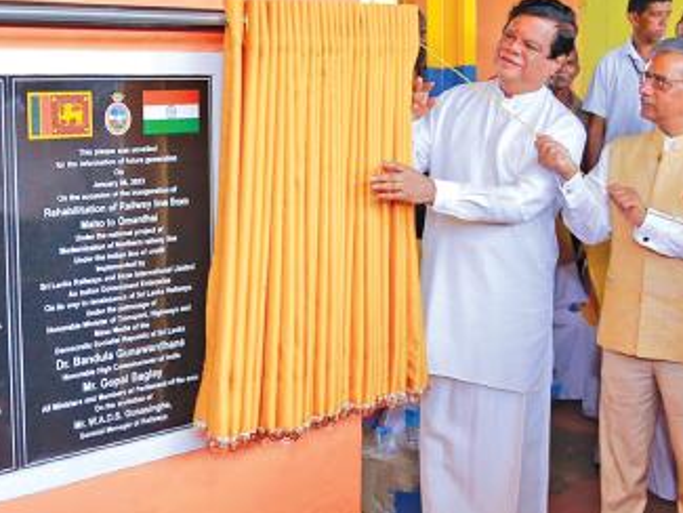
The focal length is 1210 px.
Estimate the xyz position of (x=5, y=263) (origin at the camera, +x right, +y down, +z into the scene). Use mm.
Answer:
(-819, 17, 2880)

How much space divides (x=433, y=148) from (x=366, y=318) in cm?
66

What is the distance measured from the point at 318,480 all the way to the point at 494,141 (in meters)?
1.20

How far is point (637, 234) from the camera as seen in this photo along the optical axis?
3758 millimetres

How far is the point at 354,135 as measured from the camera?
356 centimetres

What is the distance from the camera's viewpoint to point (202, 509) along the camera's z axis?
137 inches

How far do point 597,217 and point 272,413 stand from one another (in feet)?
3.96

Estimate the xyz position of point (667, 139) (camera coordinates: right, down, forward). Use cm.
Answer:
(98, -35, 386)

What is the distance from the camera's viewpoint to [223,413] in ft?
10.8

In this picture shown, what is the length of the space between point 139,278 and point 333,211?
62 cm

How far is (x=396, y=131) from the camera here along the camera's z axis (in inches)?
146

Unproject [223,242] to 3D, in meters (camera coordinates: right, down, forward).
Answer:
(-0.31, -0.04, 3.22)

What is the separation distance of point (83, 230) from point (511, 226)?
1440 millimetres

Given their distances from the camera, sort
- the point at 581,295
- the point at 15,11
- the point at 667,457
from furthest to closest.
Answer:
the point at 581,295
the point at 667,457
the point at 15,11

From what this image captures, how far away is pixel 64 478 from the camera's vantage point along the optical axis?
3.08m

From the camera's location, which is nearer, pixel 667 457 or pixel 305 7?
pixel 305 7

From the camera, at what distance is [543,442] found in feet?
13.2

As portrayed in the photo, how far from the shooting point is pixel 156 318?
325cm

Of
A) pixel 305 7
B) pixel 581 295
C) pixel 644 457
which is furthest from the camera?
pixel 581 295

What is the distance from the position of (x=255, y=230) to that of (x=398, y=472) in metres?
1.39

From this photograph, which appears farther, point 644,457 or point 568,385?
point 568,385

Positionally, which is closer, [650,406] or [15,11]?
[15,11]

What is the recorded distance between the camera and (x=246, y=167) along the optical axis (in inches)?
127
